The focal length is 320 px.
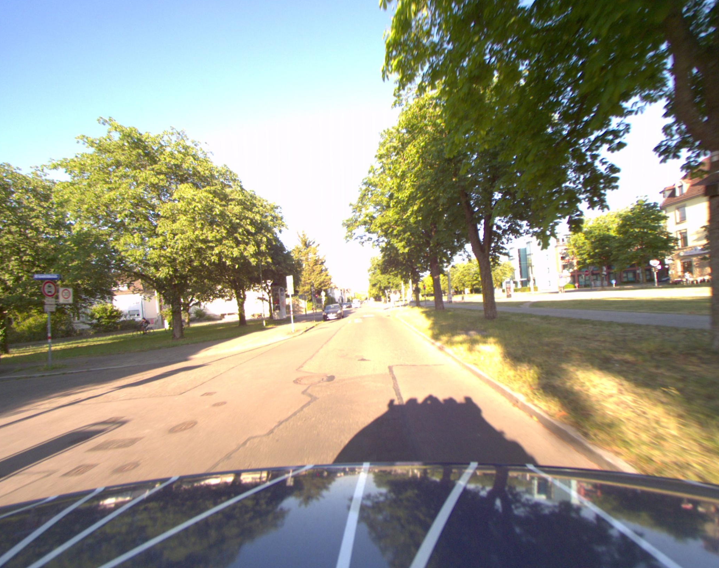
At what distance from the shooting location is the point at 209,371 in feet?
29.3

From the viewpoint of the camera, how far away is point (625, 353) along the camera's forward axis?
6081 millimetres

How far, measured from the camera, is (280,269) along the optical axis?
86.4 ft

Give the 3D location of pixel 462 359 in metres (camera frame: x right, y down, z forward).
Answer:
(2.48, 1.82, 7.46)

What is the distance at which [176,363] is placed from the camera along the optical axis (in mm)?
11630

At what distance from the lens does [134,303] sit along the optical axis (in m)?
65.8

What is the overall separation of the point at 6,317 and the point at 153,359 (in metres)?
14.3

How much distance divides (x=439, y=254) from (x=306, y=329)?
1100cm

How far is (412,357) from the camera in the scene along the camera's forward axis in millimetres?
8793

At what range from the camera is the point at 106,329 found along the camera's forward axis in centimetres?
3668

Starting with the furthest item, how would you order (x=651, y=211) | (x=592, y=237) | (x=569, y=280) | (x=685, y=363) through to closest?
(x=569, y=280)
(x=592, y=237)
(x=651, y=211)
(x=685, y=363)

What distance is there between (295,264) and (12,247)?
1859 cm

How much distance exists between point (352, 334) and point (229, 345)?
5.79m

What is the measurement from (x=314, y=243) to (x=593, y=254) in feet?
164

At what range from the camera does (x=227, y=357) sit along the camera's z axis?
11816 millimetres

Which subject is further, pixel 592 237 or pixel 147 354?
pixel 592 237

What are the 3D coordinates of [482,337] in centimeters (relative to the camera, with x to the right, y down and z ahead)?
(407, 180, 1031)

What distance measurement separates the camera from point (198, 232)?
48.9 ft

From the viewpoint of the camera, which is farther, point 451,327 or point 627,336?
point 451,327

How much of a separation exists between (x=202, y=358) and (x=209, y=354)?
97 cm

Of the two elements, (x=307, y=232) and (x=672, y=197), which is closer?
(x=672, y=197)

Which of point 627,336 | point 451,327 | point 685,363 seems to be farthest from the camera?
point 451,327

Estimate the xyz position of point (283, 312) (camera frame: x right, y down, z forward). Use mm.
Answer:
(-8049, 3097, 33785)
